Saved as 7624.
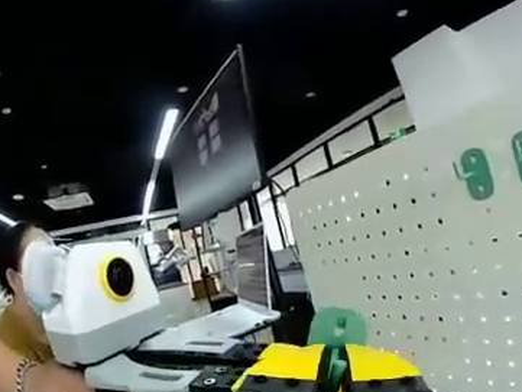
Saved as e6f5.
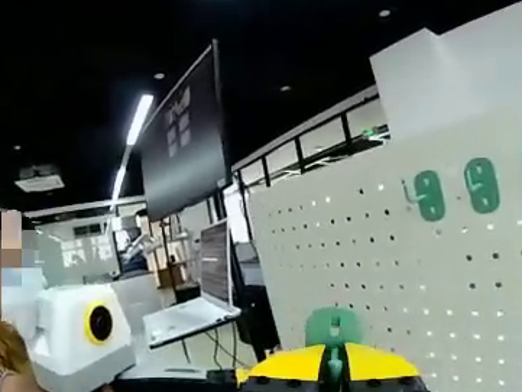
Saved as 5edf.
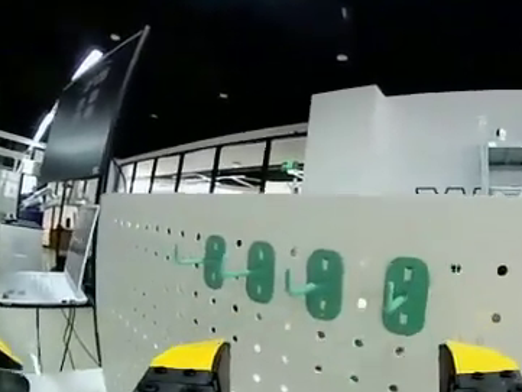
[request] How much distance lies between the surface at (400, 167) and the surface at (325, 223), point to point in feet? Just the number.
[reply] 8.5
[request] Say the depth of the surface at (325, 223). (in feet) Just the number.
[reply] 0.6
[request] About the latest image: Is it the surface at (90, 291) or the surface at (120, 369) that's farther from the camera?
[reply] surface at (90, 291)
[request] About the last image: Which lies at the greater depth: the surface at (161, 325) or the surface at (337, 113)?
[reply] surface at (337, 113)
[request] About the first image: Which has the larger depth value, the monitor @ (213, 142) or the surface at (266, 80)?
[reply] surface at (266, 80)
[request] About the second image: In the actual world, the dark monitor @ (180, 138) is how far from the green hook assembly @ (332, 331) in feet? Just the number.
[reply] 2.6
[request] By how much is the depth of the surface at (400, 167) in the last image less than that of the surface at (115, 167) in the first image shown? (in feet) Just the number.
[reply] 5.8
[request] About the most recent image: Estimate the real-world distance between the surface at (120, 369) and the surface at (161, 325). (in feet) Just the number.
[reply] 0.6
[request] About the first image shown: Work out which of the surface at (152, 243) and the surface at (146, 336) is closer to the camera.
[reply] surface at (146, 336)
